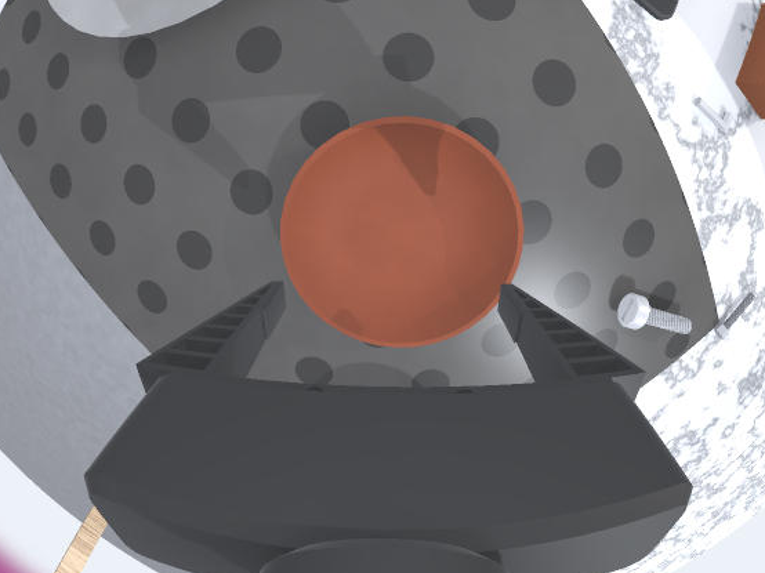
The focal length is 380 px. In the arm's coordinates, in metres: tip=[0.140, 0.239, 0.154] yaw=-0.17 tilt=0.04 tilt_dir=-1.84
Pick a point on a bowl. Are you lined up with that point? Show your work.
Bowl: pixel (401, 231)
Going straight down, the gripper lands at: (393, 249)
Error right in the image ≈ 0.004 m
Error up in the image ≈ 0.011 m
Image right, in the arm's axes = (cos(yaw), sin(yaw)) = (cos(-0.17), sin(-0.17)) = (0.986, -0.169)
Image up, in the arm's axes = (-sin(yaw), cos(yaw)) = (0.169, 0.986)
Move = error right × image right + error up × image up = 0.004 × (0.986, -0.169) + 0.011 × (0.169, 0.986) = (0.006, 0.010) m
Target = tip + move = (0.140, 0.239) + (0.006, 0.010) = (0.146, 0.249) m
Distance to move = √(0.006² + 0.010²) = 0.012 m
Lined up (within 0.02 m)? 0.012 < 0.02, so yes
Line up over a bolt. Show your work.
Bolt: pixel (640, 312)
Going straight down, the gripper lands at: (393, 249)
Error right in the image ≈ 0.157 m
Error up in the image ≈ -0.034 m
Image right, in the arm's axes = (cos(yaw), sin(yaw)) = (cos(-0.17), sin(-0.17)) = (0.986, -0.169)
Image up, in the arm's axes = (-sin(yaw), cos(yaw)) = (0.169, 0.986)
Move = error right × image right + error up × image up = 0.157 × (0.986, -0.169) + (-0.034) × (0.169, 0.986) = (0.149, -0.060) m
Target = tip + move = (0.140, 0.239) + (0.149, -0.060) = (0.289, 0.179) m
Distance to move = √(0.149² + (-0.060)²) = 0.161 m
Lined up already (within 0.02 m)? 0.161 ≥ 0.02, so no
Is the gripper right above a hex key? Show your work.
Hex key: pixel (714, 118)
Going straight down, the gripper lands at: (393, 249)
Error right in the image ≈ 0.206 m
Error up in the image ≈ 0.093 m
Image right, in the arm's axes = (cos(yaw), sin(yaw)) = (cos(-0.17), sin(-0.17)) = (0.986, -0.169)
Image up, in the arm's axes = (-sin(yaw), cos(yaw)) = (0.169, 0.986)
Move = error right × image right + error up × image up = 0.206 × (0.986, -0.169) + 0.093 × (0.169, 0.986) = (0.219, 0.057) m
Target = tip + move = (0.140, 0.239) + (0.219, 0.057) = (0.359, 0.296) m
Distance to move = √(0.219² + 0.057²) = 0.226 m
Lined up (within 0.02 m)? 0.226 ≥ 0.02, so no
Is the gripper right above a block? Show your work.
Block: pixel (762, 68)
Going straight down, the gripper lands at: (393, 249)
Error right in the image ≈ 0.242 m
Error up in the image ≈ 0.136 m
Image right, in the arm's axes = (cos(yaw), sin(yaw)) = (cos(-0.17), sin(-0.17)) = (0.986, -0.169)
Image up, in the arm's axes = (-sin(yaw), cos(yaw)) = (0.169, 0.986)
Move = error right × image right + error up × image up = 0.242 × (0.986, -0.169) + 0.136 × (0.169, 0.986) = (0.262, 0.093) m
Target = tip + move = (0.140, 0.239) + (0.262, 0.093) = (0.402, 0.332) m
Distance to move = √(0.262² + 0.093²) = 0.278 m
Lined up (within 0.02 m)? 0.278 ≥ 0.02, so no
